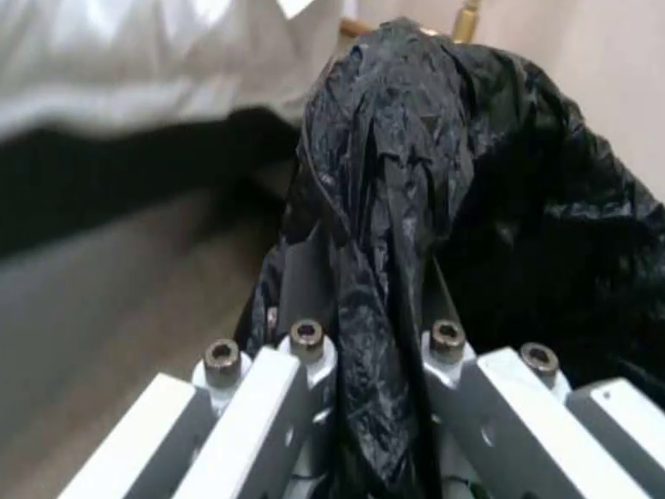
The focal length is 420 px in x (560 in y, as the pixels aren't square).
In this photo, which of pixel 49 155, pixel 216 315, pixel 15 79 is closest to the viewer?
pixel 15 79

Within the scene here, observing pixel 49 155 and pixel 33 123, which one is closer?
pixel 33 123

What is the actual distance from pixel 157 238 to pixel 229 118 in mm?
205

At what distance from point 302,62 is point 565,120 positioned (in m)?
0.46

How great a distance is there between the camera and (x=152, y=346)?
25.47 inches

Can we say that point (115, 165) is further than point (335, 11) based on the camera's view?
No

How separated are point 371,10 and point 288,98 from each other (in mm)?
458

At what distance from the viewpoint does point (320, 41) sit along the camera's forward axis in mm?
567

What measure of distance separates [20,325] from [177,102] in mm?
236

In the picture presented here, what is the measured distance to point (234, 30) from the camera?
1.517 ft

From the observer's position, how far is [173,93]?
0.43 meters

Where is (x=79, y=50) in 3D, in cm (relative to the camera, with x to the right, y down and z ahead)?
(-19.7, -11.7, 31.4)

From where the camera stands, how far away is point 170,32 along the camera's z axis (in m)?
0.39

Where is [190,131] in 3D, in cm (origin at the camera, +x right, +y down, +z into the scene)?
(-18.4, -11.5, 53.0)

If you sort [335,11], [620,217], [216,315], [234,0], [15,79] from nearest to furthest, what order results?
[620,217], [15,79], [234,0], [335,11], [216,315]

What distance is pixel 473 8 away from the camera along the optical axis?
2.304 feet

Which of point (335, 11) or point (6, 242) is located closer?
point (6, 242)

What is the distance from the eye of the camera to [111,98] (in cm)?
36.5

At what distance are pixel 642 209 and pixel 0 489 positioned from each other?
583 millimetres

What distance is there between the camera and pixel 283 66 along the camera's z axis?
1.871 ft

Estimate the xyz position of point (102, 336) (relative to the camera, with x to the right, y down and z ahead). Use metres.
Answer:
(-0.328, 0.093, 0.582)

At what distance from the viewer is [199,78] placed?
0.46 m

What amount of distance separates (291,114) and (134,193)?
0.931 ft
